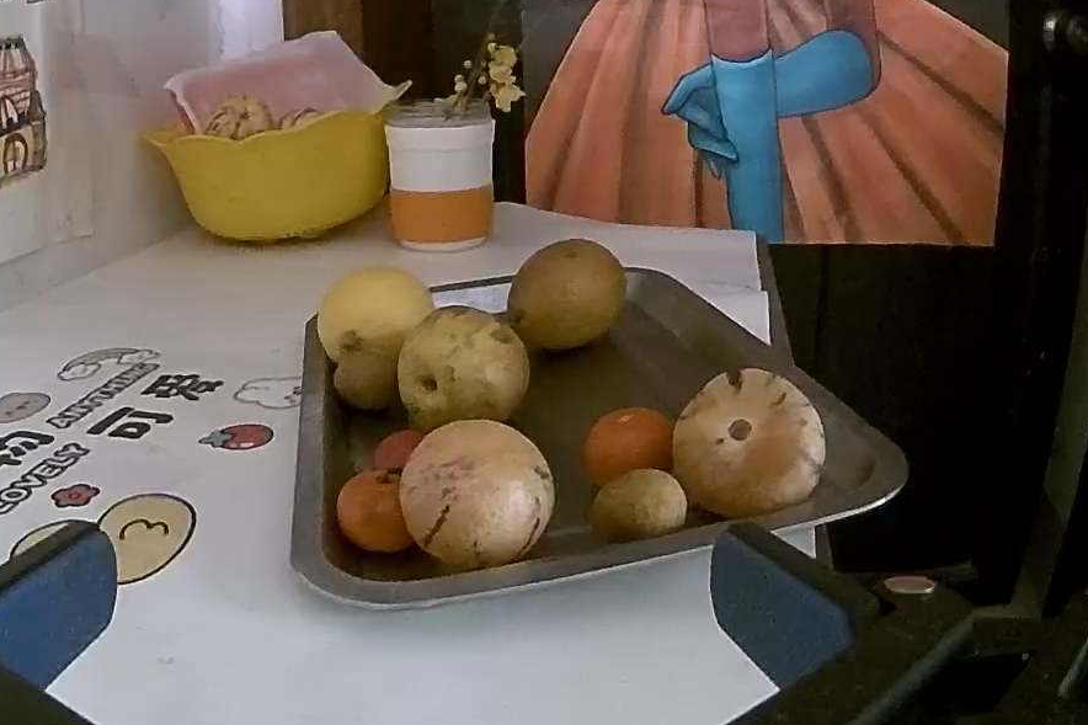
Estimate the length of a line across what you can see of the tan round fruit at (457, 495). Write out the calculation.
Physical size ~ 4.6 cm
Opposite edges: (400, 495), (554, 495)
Apparent size = 554 - 400 = 154 px
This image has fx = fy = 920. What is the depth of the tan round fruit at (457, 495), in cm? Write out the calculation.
Distance from the camera = focal length * physical size / apparent size = 920 * 4.6 / 154 = 27.5 cm
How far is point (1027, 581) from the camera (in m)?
1.053
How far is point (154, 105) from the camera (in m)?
0.750
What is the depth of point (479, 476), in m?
0.262
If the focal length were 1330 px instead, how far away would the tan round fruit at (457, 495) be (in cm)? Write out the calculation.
Distance from the camera = focal length * physical size / apparent size = 1330 * 4.6 / 154 = 39.7 cm
